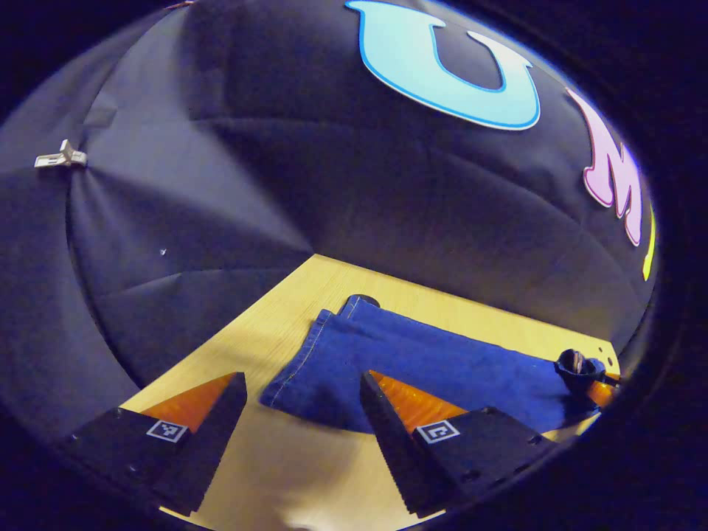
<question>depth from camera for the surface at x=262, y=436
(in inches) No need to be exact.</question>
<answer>5</answer>
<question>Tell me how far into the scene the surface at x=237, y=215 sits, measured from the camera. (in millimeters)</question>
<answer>407</answer>
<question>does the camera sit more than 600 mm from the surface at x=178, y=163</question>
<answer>No.</answer>
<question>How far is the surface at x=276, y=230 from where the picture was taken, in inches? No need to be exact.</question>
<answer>18</answer>
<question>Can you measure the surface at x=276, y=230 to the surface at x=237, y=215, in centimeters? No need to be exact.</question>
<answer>9</answer>
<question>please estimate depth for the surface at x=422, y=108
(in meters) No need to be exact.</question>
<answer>0.25</answer>
